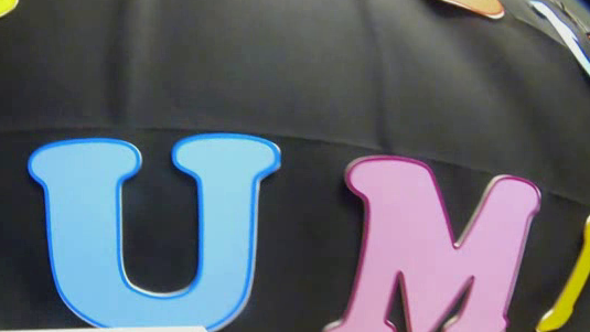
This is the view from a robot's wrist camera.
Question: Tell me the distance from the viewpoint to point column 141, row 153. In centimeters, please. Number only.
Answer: 41.4

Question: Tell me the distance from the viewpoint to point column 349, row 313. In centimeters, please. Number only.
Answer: 44.2

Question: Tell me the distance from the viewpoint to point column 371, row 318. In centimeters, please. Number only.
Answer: 44.8

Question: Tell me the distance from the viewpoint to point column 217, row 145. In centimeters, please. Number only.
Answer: 42.8

